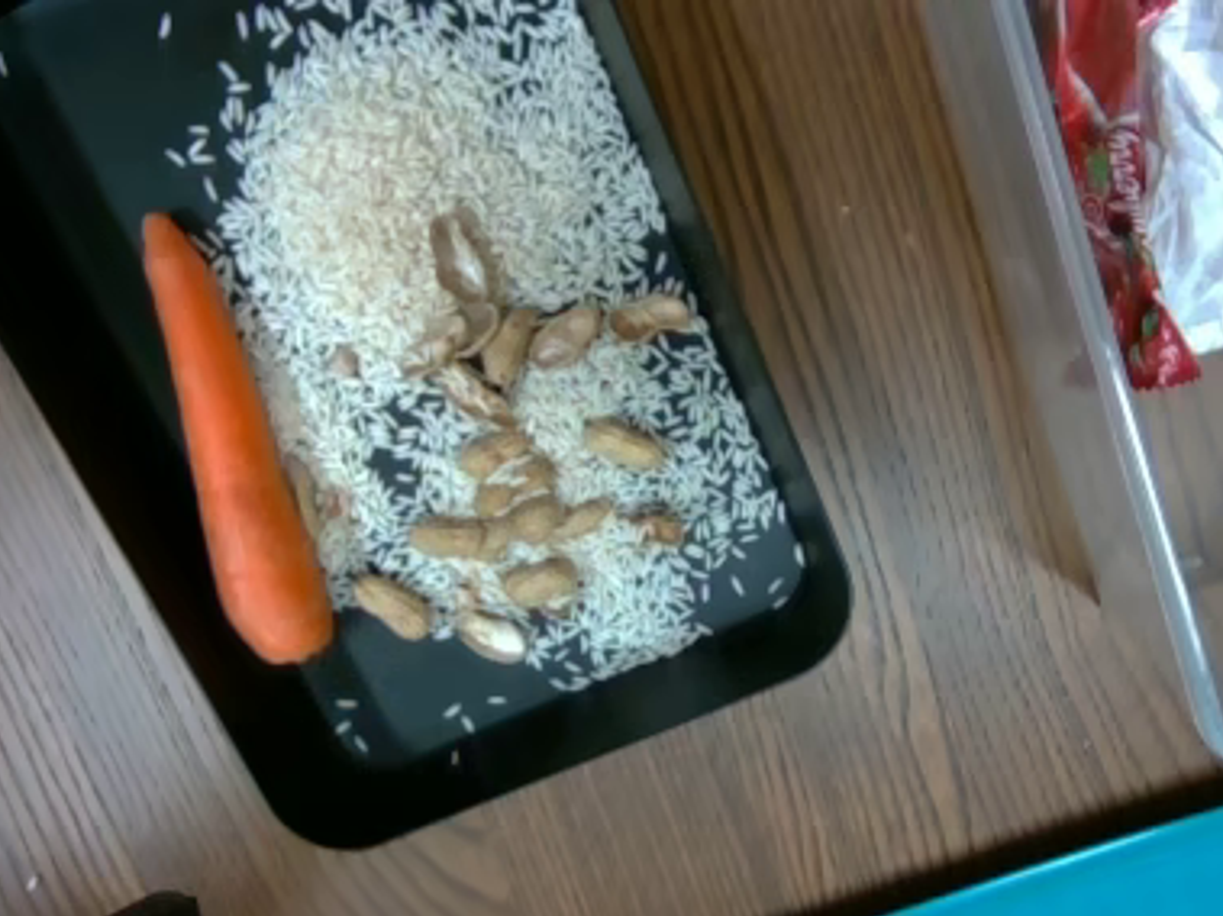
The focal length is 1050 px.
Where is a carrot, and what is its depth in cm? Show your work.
Position in the image: (266, 562)
Endpoints: (149, 218), (296, 658)
Span in pixels = sqrt((296 - 149)^2 + (658 - 218)^2) = 464 px
Real span ≈ 13.4 cm
Distance from the camera = focal length * real span / span in pixels = 1050 * 13.4 / 464 = 30.3 cm
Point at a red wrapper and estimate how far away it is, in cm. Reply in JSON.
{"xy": [1111, 101], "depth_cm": 27.1}
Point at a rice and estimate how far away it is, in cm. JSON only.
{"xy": [437, 111], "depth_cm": 29.7}
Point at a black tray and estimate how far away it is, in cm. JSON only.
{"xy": [37, 224], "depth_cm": 30.0}
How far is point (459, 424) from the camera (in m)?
0.32
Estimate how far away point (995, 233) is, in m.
0.31
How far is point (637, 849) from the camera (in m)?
0.36
